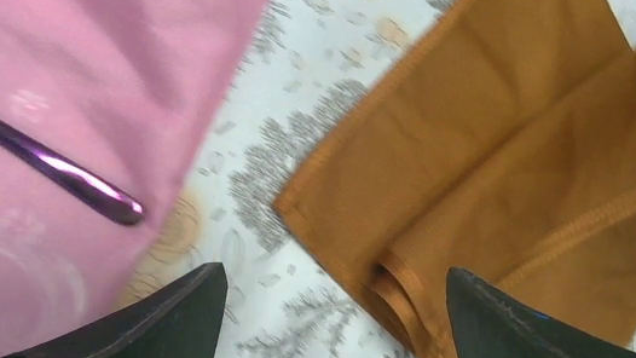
Operator: How far does the hand need to go straight ahead to be even with the shiny purple utensil handle located at [64, 165], in mm? Roughly is fine.
Robot: 45 mm
Operator: Left or right: where is the pink cloth located at [94, 34] relative to the jaws?
Robot: left
Operator: How far apart sideways are the gripper tips and the shiny purple utensil handle located at [64, 165], and in what direction, in mm? Roughly is fine.
Robot: 101 mm to the left
